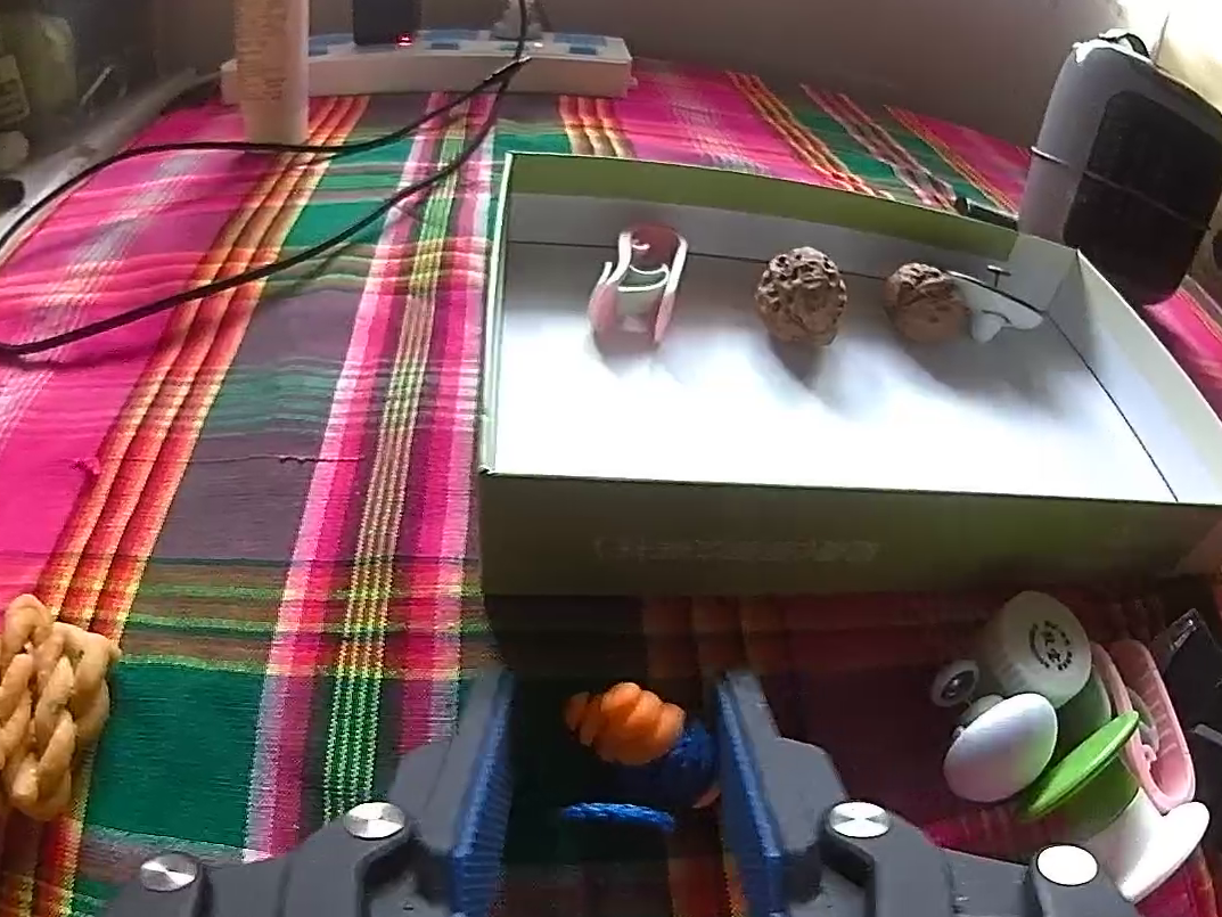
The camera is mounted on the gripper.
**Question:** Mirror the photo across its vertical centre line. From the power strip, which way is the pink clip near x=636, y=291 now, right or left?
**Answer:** left

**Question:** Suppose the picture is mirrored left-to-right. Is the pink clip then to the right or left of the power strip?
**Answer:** left

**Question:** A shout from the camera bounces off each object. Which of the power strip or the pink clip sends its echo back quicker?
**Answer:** the pink clip

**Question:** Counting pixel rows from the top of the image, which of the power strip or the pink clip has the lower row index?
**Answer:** the power strip

